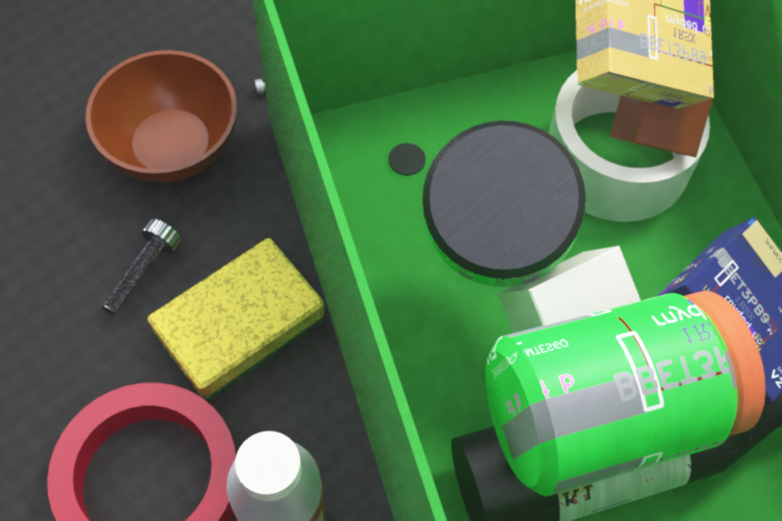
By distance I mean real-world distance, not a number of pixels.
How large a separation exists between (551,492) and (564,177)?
0.162 metres

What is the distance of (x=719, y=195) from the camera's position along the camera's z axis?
27.88 inches

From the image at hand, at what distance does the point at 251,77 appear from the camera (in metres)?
0.750

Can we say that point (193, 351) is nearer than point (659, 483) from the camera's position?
No

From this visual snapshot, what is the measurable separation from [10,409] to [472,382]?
274 millimetres

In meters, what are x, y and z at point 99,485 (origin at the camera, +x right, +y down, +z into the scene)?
(-0.166, 0.128, 0.615)

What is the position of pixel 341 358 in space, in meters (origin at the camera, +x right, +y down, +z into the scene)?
(-0.030, 0.060, 0.653)

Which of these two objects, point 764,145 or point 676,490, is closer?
point 676,490

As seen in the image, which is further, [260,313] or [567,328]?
[260,313]

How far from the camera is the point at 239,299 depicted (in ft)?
2.111

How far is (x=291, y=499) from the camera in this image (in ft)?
1.689

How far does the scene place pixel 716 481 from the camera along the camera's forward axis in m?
0.619

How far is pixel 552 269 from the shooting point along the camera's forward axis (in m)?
0.579

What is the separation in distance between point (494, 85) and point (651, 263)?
0.167 meters

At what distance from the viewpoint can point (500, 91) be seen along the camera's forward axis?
0.744 m

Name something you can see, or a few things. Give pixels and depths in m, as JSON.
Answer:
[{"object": "sponge", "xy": [237, 318], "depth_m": 0.638}, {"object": "bolt", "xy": [155, 243], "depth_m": 0.670}]

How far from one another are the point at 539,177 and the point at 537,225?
1.01 inches

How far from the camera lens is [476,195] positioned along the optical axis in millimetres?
560
